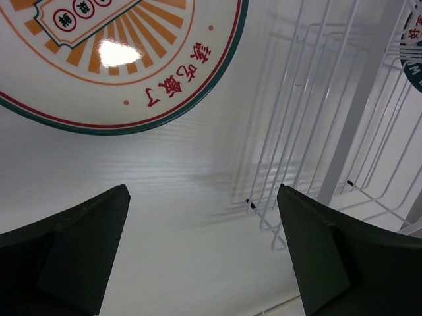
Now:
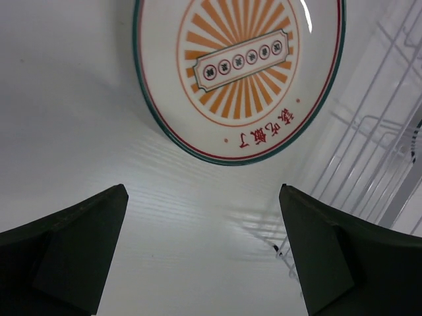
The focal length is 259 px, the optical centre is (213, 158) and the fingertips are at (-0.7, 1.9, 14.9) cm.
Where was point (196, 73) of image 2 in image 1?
[44, 26]
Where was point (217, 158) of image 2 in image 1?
[121, 127]
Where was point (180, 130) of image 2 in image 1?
[56, 108]
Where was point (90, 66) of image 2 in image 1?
out of view
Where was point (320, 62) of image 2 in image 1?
out of view
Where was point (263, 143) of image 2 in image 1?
[179, 93]
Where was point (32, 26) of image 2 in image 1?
out of view
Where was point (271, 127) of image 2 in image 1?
[185, 71]
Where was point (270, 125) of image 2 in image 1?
[182, 69]
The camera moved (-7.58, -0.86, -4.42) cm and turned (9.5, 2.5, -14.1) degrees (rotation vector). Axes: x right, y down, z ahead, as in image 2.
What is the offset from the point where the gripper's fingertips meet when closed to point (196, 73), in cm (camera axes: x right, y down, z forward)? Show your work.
In image 1: (44, 26)
Lens distortion: small
With the camera's turn undone = (44, 26) rotated by (-9.5, -2.5, 14.1) degrees = (72, 38)
Shift in x = 72 - 196 = -124 px
Pixels from centre = 72 - 213 = -141 px
Depth = (focal length * move right - pixels from centre * move ahead) / shift = (259 * (-7.58) - (-141) * (-4.42)) / (-124) = (-1963.22 - 623.22) / (-124) = -2586.44 / (-124) = 20.9 cm
Right of the camera = (x - centre x) * depth / focal length = (196 - 213) * 20.9 / 259 = -1.4 cm
Down from the camera = (y - centre y) * depth / focal length = (73 - 158) * 20.9 / 259 = -6.9 cm
Offset = (right, down, depth) - fingertips = (-1.4, -6.9, 20.9) - (-0.7, 1.9, 14.9) = (-0.7, -8.8, 6.0) cm
Between the fingers? no
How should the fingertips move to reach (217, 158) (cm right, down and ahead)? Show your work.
In image 1: (121, 127)
Lens distortion: small
With the camera's turn undone = (121, 127) rotated by (-9.5, -2.5, 14.1) degrees = (115, 147)
Shift in x = 115 - 217 = -102 px
Pixels from centre = 115 - 213 = -98 px
Depth = (focal length * move right - pixels from centre * move ahead) / shift = (259 * (-7.58) - (-98) * (-4.42)) / (-102) = (-1963.22 - 433.16) / (-102) = -2396.38 / (-102) = 23.5 cm
Right of the camera = (x - centre x) * depth / focal length = (217 - 213) * 23.5 / 259 = 0.4 cm
Down from the camera = (y - centre y) * depth / focal length = (158 - 158) * 23.5 / 259 = 0.0 cm
Offset = (right, down, depth) - fingertips = (0.4, 0.0, 23.5) - (-0.7, 1.9, 14.9) = (1.1, -1.9, 8.6) cm
Between the fingers? no
